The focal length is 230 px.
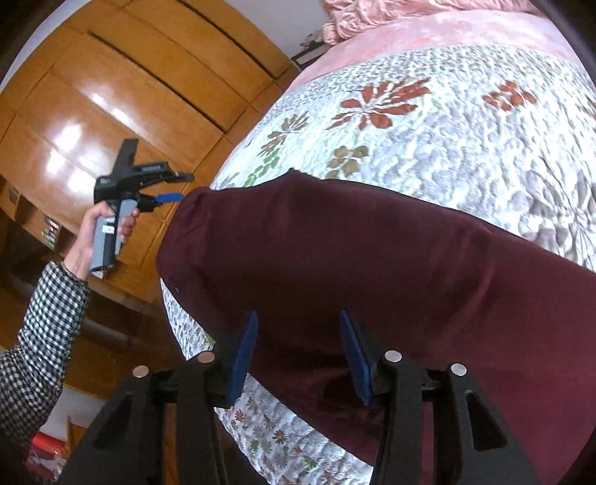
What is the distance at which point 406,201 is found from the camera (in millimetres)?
160

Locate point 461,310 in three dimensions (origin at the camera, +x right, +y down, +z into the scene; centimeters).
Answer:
(9.7, 3.3, 10.8)

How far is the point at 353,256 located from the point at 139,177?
0.324m

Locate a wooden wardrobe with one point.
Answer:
(123, 104)

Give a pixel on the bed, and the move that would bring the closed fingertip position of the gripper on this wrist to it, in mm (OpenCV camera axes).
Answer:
(465, 123), offset (173, -172, 31)

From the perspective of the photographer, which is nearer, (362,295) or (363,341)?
(363,341)

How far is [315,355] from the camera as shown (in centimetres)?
15.7

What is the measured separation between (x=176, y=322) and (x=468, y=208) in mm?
440

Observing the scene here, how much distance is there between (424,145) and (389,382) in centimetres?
21.7

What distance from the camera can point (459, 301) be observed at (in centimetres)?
11.0

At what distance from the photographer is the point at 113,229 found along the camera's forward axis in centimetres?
25.3

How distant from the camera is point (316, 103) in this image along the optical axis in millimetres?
402

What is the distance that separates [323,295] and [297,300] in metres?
0.024

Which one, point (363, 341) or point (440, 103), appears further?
point (440, 103)

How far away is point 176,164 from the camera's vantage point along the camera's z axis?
54.20 inches

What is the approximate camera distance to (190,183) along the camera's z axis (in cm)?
149.0

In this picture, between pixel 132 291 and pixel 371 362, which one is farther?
pixel 132 291

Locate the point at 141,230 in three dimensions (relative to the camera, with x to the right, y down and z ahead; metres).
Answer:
(-1.117, -0.168, 1.342)

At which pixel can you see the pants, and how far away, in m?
(354, 261), 0.164 m

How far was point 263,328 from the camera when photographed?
19.3 cm
